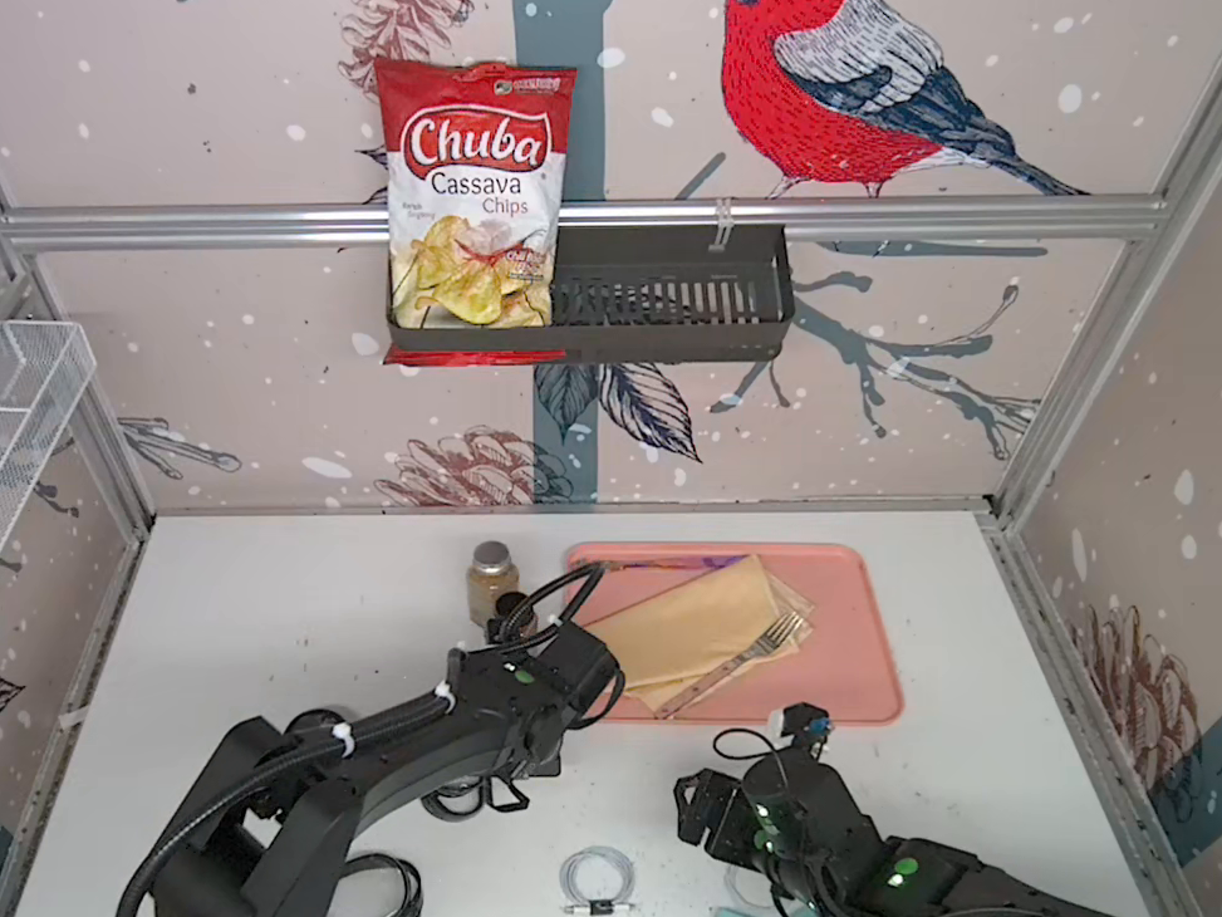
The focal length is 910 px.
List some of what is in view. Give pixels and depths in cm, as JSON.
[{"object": "Chuba cassava chips bag", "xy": [474, 176], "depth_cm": 83.9}, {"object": "pink handled fork", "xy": [790, 626], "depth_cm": 107.6}, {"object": "aluminium frame rail", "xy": [27, 226], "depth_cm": 93.1}]
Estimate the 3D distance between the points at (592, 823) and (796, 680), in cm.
30.4
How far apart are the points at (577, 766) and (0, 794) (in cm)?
61.3
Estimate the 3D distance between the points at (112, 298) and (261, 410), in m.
0.206
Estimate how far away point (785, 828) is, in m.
0.651
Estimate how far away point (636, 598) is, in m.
1.120
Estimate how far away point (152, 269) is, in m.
1.009
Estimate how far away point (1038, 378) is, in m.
1.128
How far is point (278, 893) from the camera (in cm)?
48.7
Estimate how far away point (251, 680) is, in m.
1.065
